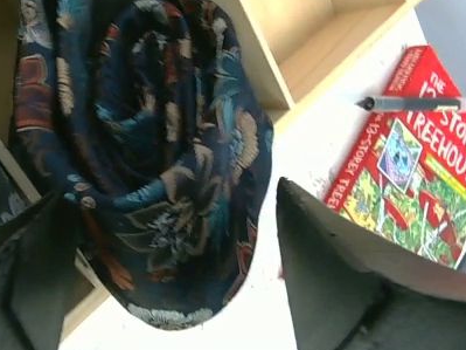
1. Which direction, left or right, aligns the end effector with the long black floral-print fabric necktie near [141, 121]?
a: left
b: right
a: left
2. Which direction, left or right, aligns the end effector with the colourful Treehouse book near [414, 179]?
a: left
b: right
b: right
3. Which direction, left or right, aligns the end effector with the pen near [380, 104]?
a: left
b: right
b: right
